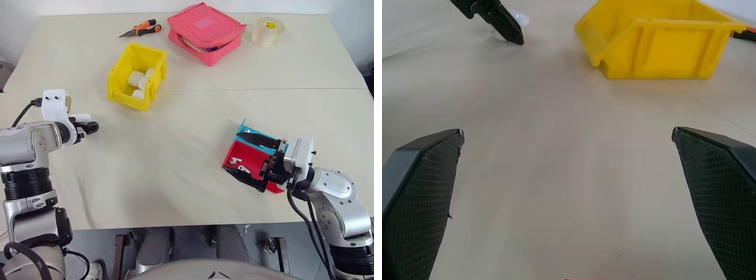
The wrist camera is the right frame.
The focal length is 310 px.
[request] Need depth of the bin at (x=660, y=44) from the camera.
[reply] 36.3 centimeters.
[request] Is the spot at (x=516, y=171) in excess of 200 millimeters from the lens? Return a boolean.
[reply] True
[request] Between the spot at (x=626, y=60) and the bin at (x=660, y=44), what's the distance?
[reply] 4.3 centimeters.
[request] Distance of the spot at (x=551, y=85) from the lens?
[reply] 36.0 centimeters.
